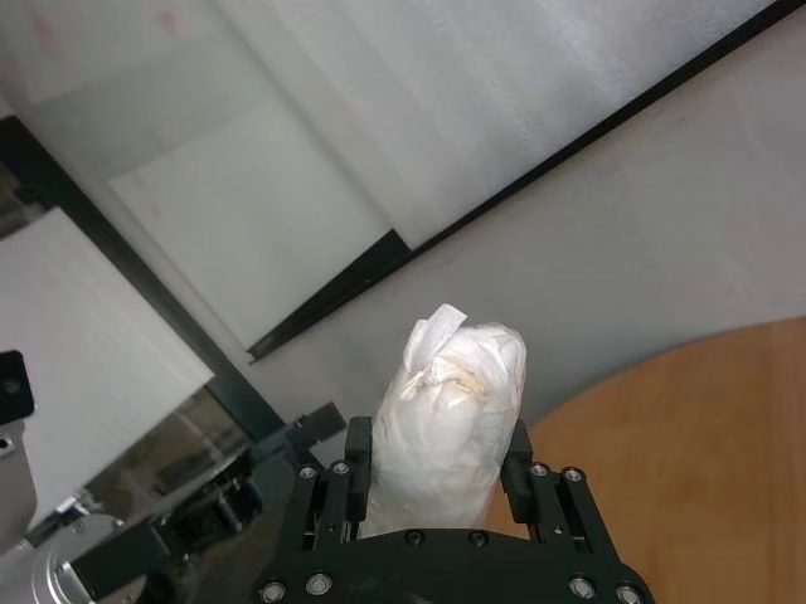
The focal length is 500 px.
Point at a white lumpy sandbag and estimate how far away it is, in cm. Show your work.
Position in the image: (446, 418)
Edge pixels: (380, 411), (506, 452)
Apparent size = sqrt((506 - 380)^2 + (452 - 411)^2) = 133 px
Actual size ≈ 4.0 cm
Depth = focal length * actual size / apparent size = 500 * 4.0 / 133 = 15.0 cm
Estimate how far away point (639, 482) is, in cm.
41.3
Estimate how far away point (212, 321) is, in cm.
215.2
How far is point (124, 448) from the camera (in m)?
2.219
